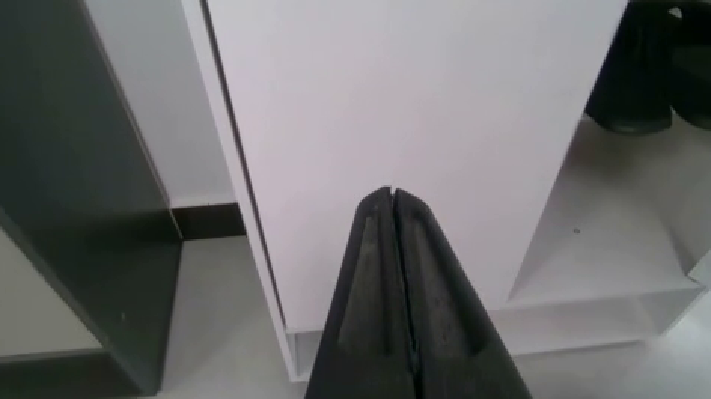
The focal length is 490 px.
Question: Camera-to-floor at [211, 303] range, in mm?
Answer: approx. 636 mm

Question: Please determine whether the spot at [67, 336] is closer to the camera than the spot at [470, 151]. Reply YES or NO.
Answer: NO

Question: The spot at [116, 56] or the spot at [663, 74], farther from camera?
Answer: the spot at [116, 56]

Question: please estimate depth for the spot at [705, 246]
Use mm.
Answer: approx. 462 mm

